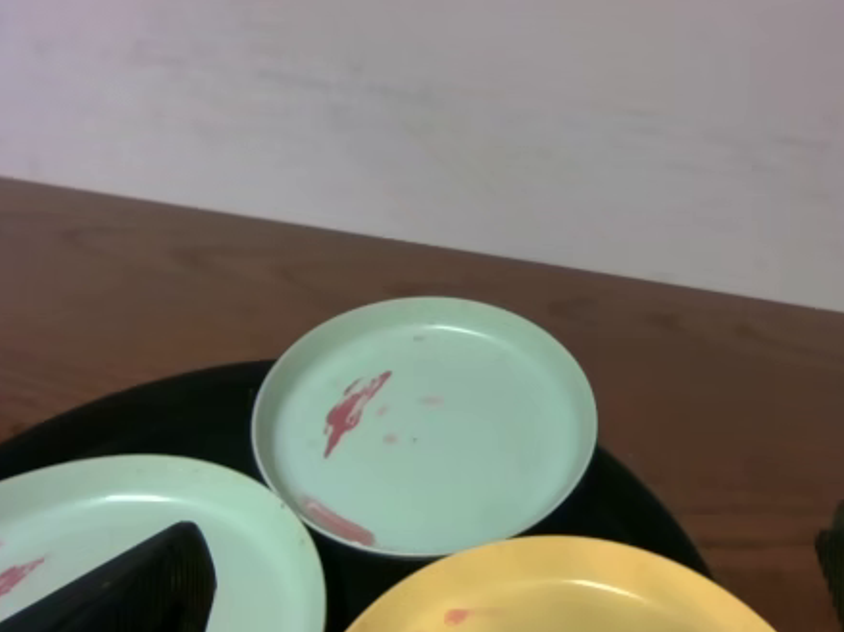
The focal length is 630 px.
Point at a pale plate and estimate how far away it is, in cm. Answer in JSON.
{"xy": [425, 404], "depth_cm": 37.0}
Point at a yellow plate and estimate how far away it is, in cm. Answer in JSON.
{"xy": [537, 609], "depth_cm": 26.4}
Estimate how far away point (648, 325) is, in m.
0.525
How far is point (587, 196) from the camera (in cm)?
57.3
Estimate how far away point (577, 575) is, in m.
0.272
